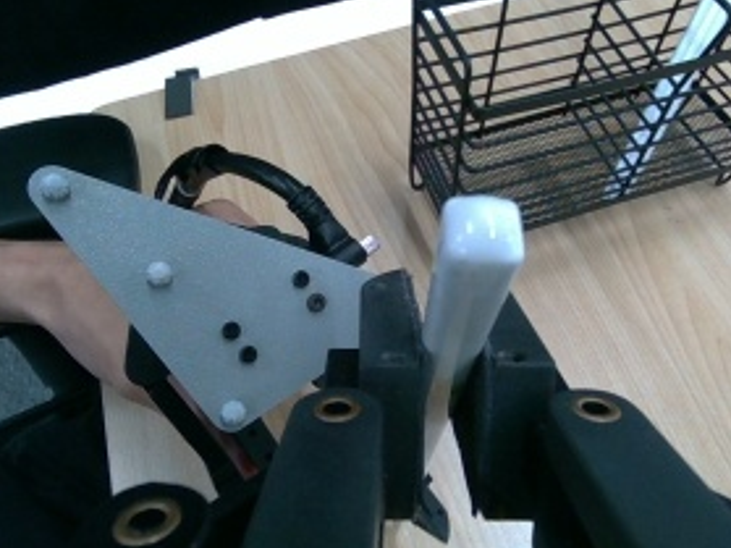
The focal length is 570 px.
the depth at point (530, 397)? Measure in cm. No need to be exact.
The depth is 8 cm.
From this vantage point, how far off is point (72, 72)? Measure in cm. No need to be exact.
Depth: 119 cm.
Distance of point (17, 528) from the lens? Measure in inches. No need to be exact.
12 in.
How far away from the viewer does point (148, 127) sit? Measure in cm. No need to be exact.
I'd estimate 43 cm.
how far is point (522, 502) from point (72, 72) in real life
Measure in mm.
Roughly 1354 mm in a straight line.
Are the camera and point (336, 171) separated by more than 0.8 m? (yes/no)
No
